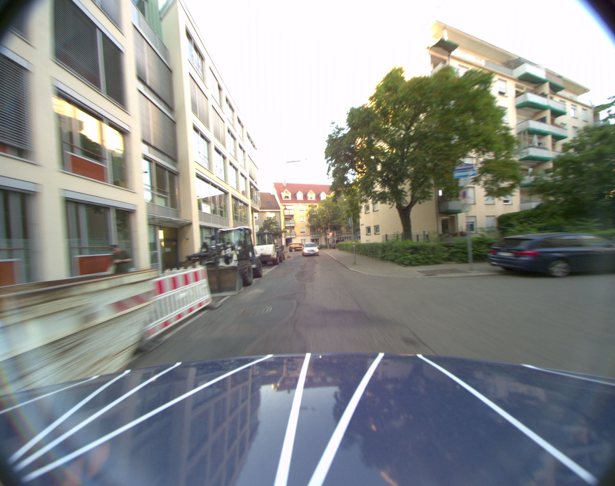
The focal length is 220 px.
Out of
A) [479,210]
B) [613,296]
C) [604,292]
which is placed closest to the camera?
[613,296]

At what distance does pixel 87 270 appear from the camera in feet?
22.9

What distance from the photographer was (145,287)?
3061mm

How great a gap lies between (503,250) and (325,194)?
5326cm

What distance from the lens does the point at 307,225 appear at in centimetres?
5143

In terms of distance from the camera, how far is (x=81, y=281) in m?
6.78

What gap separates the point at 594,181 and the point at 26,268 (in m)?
24.2

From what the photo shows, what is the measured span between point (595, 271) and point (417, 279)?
5.22 meters

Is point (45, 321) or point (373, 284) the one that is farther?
point (373, 284)

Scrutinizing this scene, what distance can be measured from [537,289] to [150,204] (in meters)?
16.3

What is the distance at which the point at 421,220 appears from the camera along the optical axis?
19.8 metres

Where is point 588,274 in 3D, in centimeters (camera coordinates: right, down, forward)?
(908, 95, 702)

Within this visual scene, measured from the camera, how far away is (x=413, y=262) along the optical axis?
10874mm

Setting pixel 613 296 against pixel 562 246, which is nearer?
pixel 613 296

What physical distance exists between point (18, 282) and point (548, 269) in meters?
14.9

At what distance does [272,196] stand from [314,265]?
45.9 meters

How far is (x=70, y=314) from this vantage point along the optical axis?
6.83 feet

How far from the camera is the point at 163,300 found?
406 cm

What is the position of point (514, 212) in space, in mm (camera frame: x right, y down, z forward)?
(19796, -3161, 20732)

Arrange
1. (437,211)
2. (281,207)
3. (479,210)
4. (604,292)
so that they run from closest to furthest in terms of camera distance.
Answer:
(604,292), (437,211), (479,210), (281,207)

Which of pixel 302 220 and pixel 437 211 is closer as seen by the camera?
pixel 437 211

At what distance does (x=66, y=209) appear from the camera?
647 centimetres

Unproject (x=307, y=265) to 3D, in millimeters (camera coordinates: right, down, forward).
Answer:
(-86, 1551, 16713)
